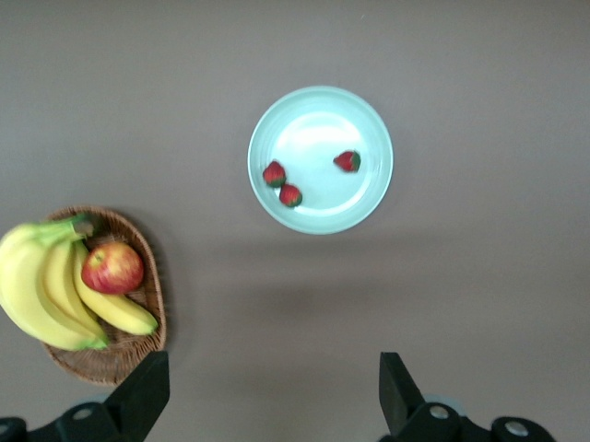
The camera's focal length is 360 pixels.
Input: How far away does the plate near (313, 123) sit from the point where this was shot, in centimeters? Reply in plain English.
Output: Along the camera's viewing axis, the plate near (313, 123) is 49.9 cm out.
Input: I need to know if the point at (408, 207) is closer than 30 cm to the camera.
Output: no
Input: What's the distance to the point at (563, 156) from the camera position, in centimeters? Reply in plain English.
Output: Relative to the camera, the point at (563, 156) sits at a depth of 48.9 cm.
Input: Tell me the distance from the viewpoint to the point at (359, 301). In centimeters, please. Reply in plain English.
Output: The estimated depth of the point at (359, 301) from the camera is 53.8 cm.
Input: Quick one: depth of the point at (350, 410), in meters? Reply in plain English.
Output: The depth of the point at (350, 410) is 0.566 m.
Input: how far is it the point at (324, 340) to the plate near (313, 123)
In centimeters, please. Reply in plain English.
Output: A string stretched from the point at (324, 340) to the plate near (313, 123) would measure 32.4 cm.
